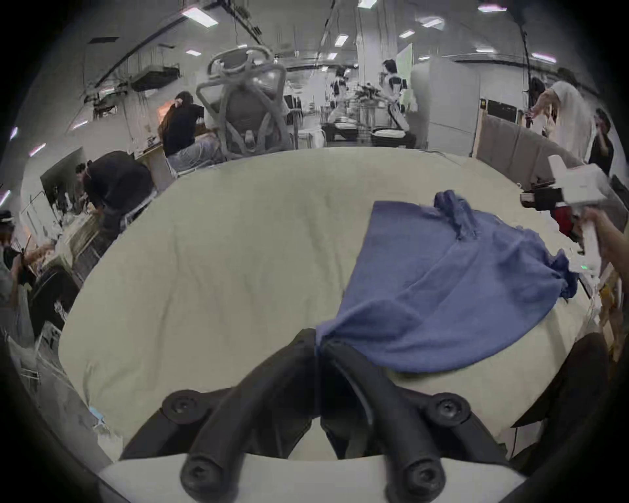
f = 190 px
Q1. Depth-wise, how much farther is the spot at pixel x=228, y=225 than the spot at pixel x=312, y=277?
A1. Relative to the spot at pixel x=312, y=277, the spot at pixel x=228, y=225 is further back by 12.8 cm.

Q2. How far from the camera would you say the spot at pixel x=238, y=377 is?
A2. The scene depth at the spot at pixel x=238, y=377 is 17.5 cm.

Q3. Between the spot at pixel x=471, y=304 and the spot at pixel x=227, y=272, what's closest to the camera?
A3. Weighing the spot at pixel x=471, y=304 against the spot at pixel x=227, y=272 for camera distance, the nearer is the spot at pixel x=471, y=304.

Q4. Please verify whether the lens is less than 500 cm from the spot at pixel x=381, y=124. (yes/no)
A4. yes

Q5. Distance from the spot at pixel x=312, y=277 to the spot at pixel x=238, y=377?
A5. In the real scene, the spot at pixel x=238, y=377 and the spot at pixel x=312, y=277 are separated by 17.6 cm, point to point.

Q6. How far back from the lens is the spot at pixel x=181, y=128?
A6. In camera coordinates, the spot at pixel x=181, y=128 has a depth of 97.2 cm.

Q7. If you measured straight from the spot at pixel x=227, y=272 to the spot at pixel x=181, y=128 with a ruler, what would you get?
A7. Taking depth into account, the spot at pixel x=227, y=272 and the spot at pixel x=181, y=128 are 147.3 cm apart.

